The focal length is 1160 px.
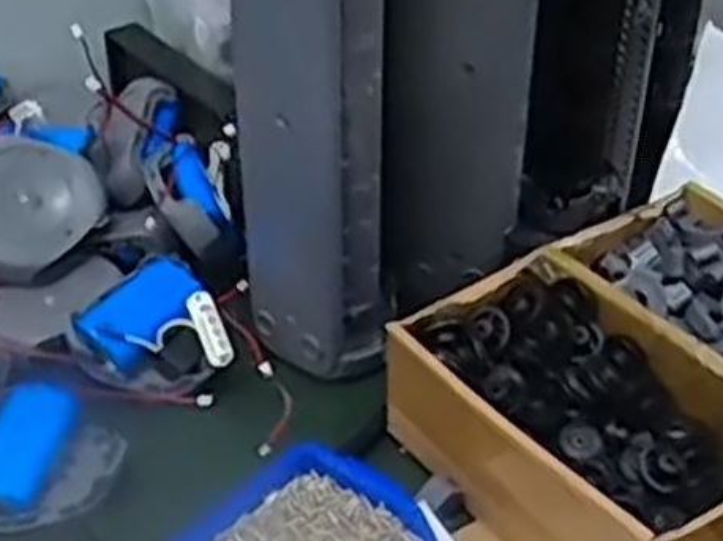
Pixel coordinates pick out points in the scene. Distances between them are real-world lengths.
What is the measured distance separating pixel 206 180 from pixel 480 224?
0.156 m

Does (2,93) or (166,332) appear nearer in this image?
(166,332)

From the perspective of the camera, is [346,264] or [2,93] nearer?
[346,264]

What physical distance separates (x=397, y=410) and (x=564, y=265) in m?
0.109

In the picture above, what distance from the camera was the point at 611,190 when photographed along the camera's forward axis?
0.693 metres

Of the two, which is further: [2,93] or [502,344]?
[2,93]

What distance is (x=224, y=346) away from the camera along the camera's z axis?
0.587 metres

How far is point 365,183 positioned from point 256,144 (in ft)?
0.181

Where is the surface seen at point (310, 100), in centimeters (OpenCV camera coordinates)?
(-2.3, -7.5, 51.4)

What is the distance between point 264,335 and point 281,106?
0.143 metres

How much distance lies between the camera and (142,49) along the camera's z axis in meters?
0.721

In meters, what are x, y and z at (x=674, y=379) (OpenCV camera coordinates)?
(0.147, 0.051, 0.538)

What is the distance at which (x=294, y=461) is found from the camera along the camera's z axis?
50.8cm

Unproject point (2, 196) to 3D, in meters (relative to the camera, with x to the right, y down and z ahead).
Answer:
(-0.194, -0.040, 0.634)

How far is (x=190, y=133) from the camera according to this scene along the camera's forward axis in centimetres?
70.9

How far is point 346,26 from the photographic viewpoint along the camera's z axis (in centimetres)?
49.2

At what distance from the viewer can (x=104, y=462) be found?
1.785ft

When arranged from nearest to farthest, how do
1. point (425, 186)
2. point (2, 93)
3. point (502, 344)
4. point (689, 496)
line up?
1. point (689, 496)
2. point (502, 344)
3. point (425, 186)
4. point (2, 93)

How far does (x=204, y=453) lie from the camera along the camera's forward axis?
0.567 metres

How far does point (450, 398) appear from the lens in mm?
515

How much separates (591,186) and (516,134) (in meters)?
0.097

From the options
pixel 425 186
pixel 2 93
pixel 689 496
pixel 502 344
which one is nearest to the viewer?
pixel 689 496

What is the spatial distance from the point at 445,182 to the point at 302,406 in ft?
0.461
